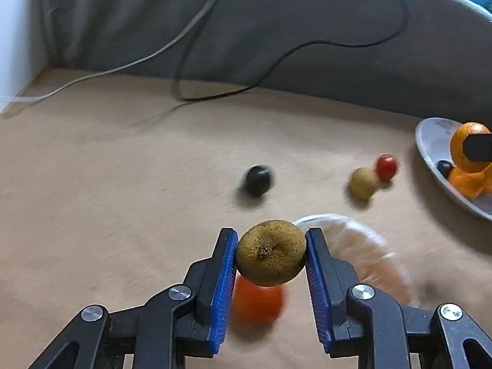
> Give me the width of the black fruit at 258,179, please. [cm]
2.7 cm
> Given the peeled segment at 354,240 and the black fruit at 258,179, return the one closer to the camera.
The peeled segment
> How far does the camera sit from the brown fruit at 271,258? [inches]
4.0 in
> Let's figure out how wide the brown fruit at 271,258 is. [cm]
2.6 cm
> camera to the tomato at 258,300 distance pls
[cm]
14.2 cm
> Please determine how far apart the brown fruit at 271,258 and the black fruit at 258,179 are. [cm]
11.8 cm
